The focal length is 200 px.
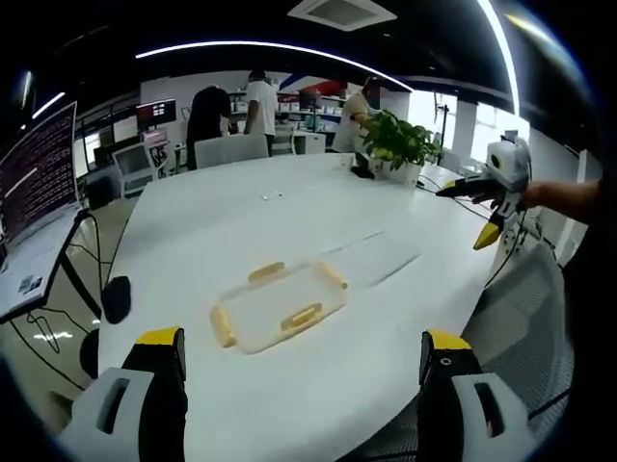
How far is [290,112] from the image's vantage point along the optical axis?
4.774 metres

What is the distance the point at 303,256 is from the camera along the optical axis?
382 mm

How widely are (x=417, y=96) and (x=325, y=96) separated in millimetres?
2997

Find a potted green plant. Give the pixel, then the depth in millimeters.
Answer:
(397, 144), 752 millimeters

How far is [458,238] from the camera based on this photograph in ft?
1.553

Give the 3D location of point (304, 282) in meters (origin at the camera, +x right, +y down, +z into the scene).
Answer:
(-0.002, 0.072, 0.326)

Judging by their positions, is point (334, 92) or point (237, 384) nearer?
point (237, 384)

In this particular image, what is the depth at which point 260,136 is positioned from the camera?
1.136 m

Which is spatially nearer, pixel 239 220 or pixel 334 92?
pixel 239 220

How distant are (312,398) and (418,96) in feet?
23.824

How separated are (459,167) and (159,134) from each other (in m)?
4.807

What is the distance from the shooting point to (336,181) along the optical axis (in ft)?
2.601

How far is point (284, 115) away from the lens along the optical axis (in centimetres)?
489.4

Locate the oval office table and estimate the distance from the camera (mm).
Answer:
(288, 231), 454 mm

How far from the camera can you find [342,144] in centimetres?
171.6

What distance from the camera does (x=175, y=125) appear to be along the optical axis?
277.3 centimetres

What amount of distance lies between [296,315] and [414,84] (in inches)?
284.94

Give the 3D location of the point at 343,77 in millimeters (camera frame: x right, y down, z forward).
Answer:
(1212, -5058, 4876)

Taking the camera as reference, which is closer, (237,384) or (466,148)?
(237,384)
